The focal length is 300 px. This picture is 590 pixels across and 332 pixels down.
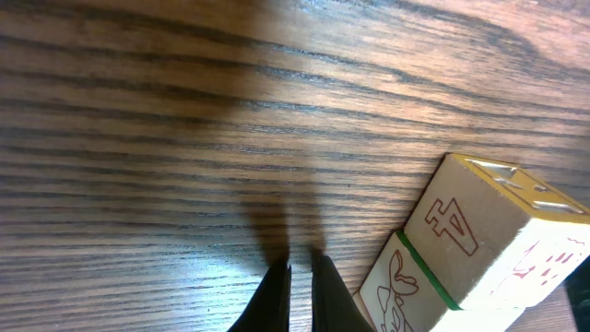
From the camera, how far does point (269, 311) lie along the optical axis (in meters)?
0.062

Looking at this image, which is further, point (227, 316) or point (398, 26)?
point (227, 316)

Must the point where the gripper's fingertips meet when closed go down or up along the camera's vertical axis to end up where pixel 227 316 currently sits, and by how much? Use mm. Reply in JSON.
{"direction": "down", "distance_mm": 18}

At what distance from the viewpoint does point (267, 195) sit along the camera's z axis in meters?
0.080

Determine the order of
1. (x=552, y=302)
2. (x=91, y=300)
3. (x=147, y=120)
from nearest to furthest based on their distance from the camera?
(x=147, y=120) → (x=91, y=300) → (x=552, y=302)

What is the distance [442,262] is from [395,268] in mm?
18

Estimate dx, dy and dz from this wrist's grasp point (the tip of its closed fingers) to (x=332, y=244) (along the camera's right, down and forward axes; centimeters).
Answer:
(1.3, -0.9, 0.0)

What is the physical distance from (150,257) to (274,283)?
35 mm

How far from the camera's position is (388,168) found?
84 millimetres

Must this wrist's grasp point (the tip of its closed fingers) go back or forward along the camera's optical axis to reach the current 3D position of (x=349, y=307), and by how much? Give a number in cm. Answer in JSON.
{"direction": "back", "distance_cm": 3.2}

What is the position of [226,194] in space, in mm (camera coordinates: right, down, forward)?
(-18, 7, 76)

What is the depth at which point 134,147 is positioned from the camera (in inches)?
2.53

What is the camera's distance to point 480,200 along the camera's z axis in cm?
7.3

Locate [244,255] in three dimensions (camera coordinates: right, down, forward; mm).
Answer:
(-15, 27, 89)

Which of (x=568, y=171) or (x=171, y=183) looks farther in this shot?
(x=568, y=171)

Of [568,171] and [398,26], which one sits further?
[568,171]

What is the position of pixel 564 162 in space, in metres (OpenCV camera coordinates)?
(0.092, -0.001, 0.101)

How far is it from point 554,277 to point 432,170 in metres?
0.040

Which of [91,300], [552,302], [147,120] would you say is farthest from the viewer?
[552,302]

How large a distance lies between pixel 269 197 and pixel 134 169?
3.3 centimetres

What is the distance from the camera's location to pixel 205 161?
0.230ft

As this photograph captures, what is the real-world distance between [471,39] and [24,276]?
0.406 feet

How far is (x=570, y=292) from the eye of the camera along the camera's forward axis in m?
0.101

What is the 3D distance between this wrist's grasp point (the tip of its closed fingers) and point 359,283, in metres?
0.030

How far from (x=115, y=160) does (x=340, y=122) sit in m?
0.052

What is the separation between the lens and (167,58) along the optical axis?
2.23 inches

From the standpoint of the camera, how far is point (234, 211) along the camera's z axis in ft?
0.261
